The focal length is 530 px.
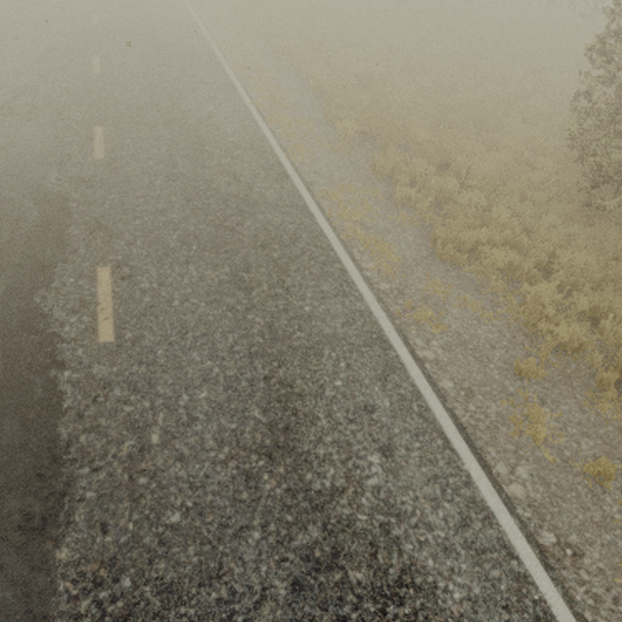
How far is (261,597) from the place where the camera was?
4.58m

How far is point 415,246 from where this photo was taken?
9.29 metres

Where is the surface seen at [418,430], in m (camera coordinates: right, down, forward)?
(1.21, 1.32, 6.12)

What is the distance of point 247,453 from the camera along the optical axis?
5555 mm

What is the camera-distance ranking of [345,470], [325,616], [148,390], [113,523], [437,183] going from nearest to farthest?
[325,616] → [113,523] → [345,470] → [148,390] → [437,183]

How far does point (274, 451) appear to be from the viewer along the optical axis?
5.61 m

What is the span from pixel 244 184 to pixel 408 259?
338cm

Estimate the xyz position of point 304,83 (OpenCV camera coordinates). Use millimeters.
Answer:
(-191, -6810, 15280)

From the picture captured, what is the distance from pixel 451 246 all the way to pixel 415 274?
84 centimetres

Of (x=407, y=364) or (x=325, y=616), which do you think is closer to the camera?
(x=325, y=616)

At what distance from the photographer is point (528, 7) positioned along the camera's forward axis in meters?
27.8

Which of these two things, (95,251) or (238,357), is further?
(95,251)

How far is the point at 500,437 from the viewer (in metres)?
6.41

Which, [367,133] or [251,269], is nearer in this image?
[251,269]

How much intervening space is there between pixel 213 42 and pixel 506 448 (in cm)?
1608

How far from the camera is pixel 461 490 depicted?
5.63m

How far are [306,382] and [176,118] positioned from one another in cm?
804

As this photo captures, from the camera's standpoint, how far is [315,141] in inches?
480

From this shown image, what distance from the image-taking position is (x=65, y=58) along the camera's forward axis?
45.5 feet

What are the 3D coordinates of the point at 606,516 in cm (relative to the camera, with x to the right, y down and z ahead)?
(310, 213, 580)

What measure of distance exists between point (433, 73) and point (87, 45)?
1070 centimetres

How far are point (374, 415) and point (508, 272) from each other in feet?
14.0

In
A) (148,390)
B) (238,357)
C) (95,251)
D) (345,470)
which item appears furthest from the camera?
(95,251)
